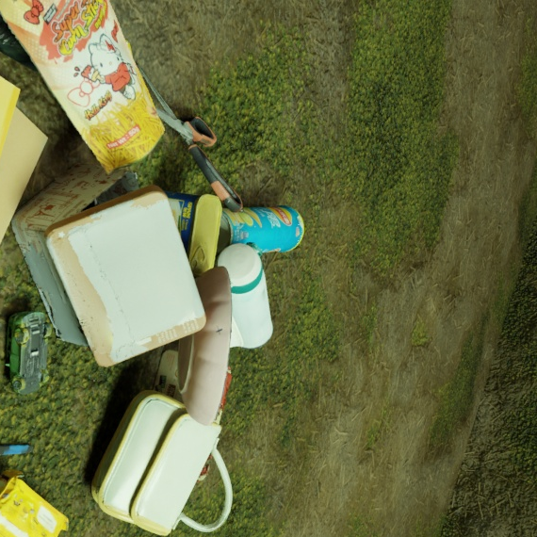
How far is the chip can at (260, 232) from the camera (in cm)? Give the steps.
Edges: (221, 230), (304, 228)
Actual size across the view ~ 11.9 cm
Size in pixels = sqrt((304 - 221)**2 + (230 - 228)**2) = 83 px
Focal length ~ 860 px
Depth = focal length * actual size / size in pixels = 860 * 11.9 / 83 = 123.3 cm
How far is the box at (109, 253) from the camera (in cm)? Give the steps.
Edges: (74, 169), (147, 352)
Actual size across the view ~ 21.1 cm
Size in pixels = sqrt((147 - 74)**2 + (352 - 169)**2) = 197 px
Depth = focal length * actual size / size in pixels = 860 * 21.1 / 197 = 92.1 cm
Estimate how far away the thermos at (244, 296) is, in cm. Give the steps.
Edges: (236, 243), (253, 348)
Actual size across the view ~ 14.9 cm
Size in pixels = sqrt((253 - 236)**2 + (348 - 243)**2) = 106 px
Depth = focal length * actual size / size in pixels = 860 * 14.9 / 106 = 120.9 cm
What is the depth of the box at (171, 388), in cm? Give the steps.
Edges: (226, 371), (198, 483)
Actual size across the view ~ 15.7 cm
Size in pixels = sqrt((226 - 198)**2 + (483 - 371)**2) = 115 px
Depth = focal length * actual size / size in pixels = 860 * 15.7 / 115 = 117.4 cm
